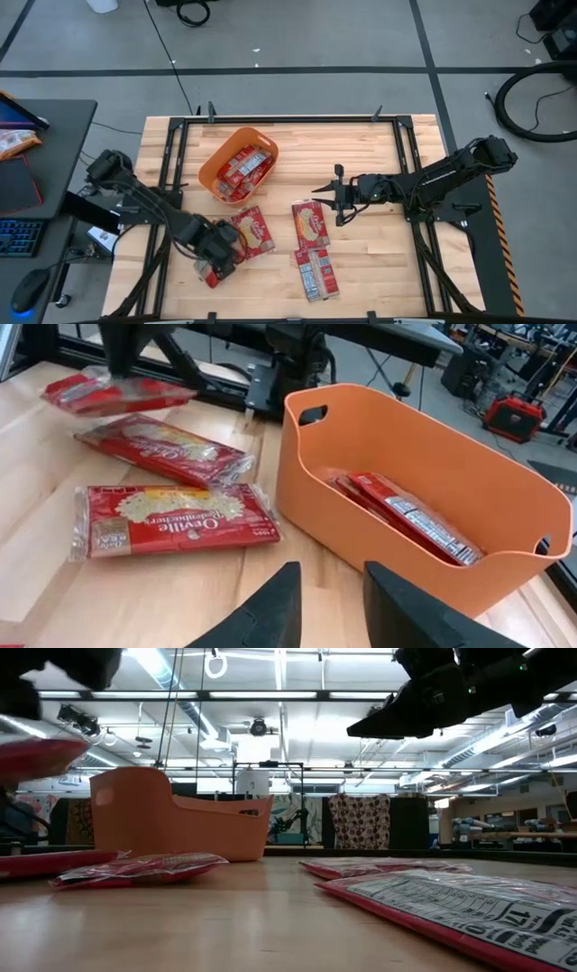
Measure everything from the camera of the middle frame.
lateral correction for the basket at (x=395, y=455) ... Right.
the basket at (x=395, y=455) ahead of fingertips along the tool axis ... 36.4 cm.
